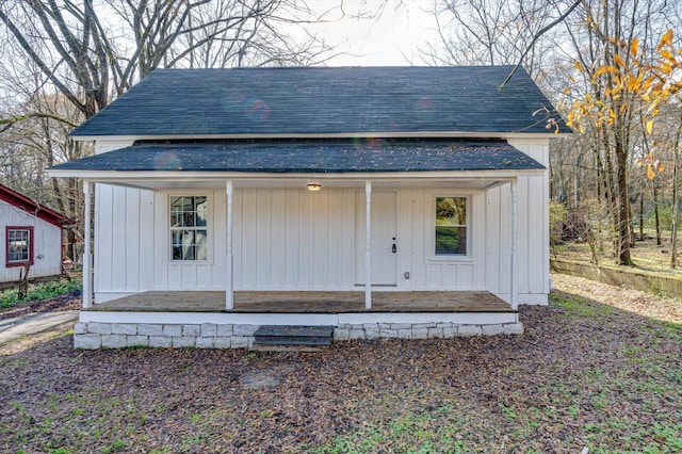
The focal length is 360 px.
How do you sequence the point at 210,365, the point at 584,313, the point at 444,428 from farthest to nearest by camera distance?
the point at 584,313 → the point at 210,365 → the point at 444,428

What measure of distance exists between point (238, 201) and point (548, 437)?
6.23 metres

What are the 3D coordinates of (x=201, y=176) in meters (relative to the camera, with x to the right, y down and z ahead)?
(-2.22, -0.81, 5.80)

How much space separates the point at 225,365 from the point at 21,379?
8.42 feet

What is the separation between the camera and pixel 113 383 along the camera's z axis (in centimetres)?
467

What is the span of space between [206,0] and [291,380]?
43.3ft

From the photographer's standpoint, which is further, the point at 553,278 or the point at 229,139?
the point at 553,278

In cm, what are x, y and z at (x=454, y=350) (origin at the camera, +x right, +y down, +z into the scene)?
(168, 182, 538)

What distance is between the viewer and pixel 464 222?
7426 mm

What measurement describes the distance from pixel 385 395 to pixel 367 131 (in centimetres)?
497

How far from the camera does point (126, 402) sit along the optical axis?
416 cm

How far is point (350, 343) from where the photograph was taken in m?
5.70

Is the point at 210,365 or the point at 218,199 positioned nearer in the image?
the point at 210,365

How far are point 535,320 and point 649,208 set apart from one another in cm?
1953

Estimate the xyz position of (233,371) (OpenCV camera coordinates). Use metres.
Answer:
(-1.45, 1.96, 4.94)

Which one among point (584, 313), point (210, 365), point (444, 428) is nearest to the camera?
point (444, 428)

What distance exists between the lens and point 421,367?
4.88 m

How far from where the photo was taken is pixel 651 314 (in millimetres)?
6863

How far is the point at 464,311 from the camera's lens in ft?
19.1

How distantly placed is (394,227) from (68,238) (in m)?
15.6

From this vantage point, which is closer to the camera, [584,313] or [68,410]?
[68,410]

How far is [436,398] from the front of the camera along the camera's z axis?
13.4 ft

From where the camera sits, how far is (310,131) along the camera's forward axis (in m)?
7.36
